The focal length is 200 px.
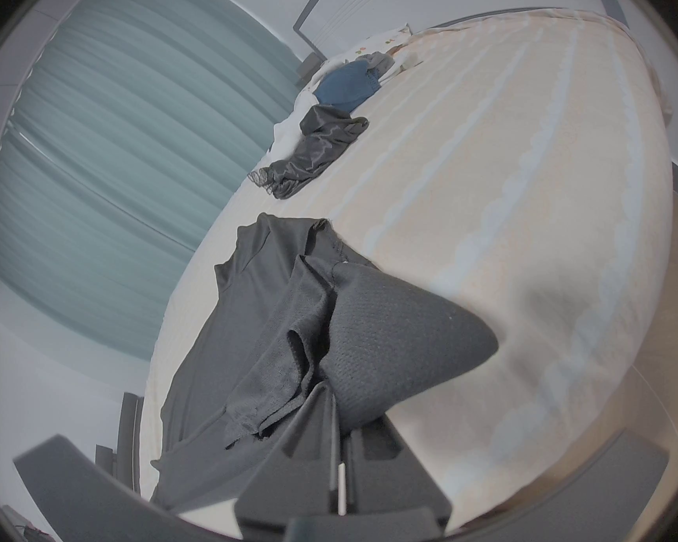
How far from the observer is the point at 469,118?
0.514ft

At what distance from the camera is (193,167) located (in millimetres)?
1187

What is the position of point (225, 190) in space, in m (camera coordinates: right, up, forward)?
(-0.871, 0.621, 1.381)

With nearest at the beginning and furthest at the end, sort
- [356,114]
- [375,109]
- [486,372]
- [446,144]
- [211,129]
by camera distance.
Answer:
[486,372]
[446,144]
[375,109]
[356,114]
[211,129]

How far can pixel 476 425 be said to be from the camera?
67 mm

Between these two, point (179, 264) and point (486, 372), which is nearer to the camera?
point (486, 372)

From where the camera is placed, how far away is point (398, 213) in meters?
0.163

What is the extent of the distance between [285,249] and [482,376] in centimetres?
21.1

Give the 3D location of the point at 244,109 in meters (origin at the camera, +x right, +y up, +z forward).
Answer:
(-0.677, 1.171, 1.152)

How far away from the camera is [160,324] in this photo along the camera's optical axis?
157.7 cm

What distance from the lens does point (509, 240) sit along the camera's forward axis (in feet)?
0.309

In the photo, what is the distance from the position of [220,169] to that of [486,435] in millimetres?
1754

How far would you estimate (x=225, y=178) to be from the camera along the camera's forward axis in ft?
4.382

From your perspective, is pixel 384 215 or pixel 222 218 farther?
pixel 222 218

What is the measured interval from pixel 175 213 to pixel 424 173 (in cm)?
176.3

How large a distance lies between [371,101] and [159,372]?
3.479ft

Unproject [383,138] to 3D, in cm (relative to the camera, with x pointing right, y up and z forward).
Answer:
(6.0, 17.9, 24.4)

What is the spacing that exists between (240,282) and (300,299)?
0.582 ft

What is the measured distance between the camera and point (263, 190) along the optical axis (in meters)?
0.538

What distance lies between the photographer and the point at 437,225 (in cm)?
13.2

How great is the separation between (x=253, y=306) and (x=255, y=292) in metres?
0.019

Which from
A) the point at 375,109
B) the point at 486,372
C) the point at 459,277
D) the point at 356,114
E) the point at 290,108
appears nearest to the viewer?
the point at 486,372

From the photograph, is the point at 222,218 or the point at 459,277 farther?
the point at 222,218
